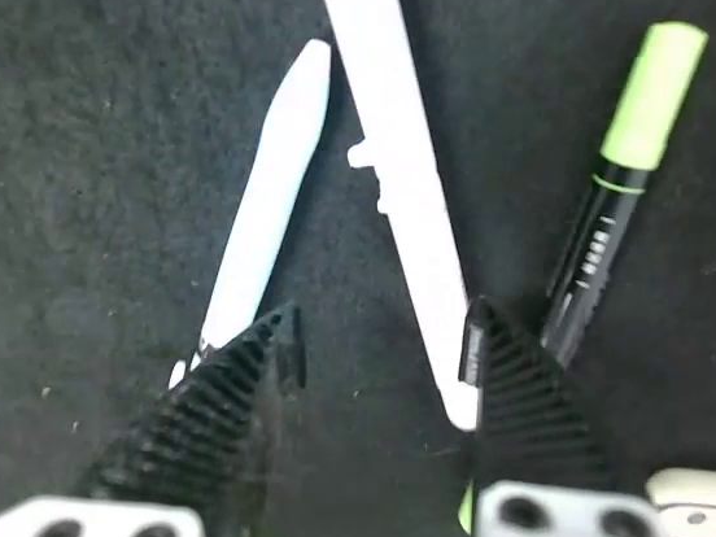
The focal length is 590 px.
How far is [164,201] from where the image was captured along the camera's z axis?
135mm

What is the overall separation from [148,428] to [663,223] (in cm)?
11.3

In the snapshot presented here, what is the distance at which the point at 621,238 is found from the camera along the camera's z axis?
0.418 ft

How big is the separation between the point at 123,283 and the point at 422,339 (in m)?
0.077

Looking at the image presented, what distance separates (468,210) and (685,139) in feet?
0.149

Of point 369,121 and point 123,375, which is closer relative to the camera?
point 369,121

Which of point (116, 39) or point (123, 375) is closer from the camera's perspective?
point (116, 39)

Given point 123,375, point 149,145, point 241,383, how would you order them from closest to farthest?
point 241,383, point 149,145, point 123,375

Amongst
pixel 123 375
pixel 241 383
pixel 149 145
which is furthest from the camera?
pixel 123 375

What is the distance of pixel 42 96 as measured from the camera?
12.4 cm

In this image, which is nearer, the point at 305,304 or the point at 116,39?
the point at 116,39

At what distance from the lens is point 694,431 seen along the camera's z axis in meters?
0.161

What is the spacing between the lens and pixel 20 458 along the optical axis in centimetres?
18.4

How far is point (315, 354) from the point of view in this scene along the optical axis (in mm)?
156

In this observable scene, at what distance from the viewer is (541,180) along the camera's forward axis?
0.127 metres

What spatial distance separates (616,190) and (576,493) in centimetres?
6.6

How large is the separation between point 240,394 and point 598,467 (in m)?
0.058

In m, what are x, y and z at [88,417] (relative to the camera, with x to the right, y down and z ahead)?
(-0.078, 0.043, 0.173)

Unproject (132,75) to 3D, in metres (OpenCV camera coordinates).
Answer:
(-0.047, -0.040, 0.121)

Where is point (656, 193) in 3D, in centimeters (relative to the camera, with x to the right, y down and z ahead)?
(6.4, -1.6, 12.7)

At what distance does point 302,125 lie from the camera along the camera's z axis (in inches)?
4.79

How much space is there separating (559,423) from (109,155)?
0.349 feet

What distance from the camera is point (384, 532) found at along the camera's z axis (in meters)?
0.190
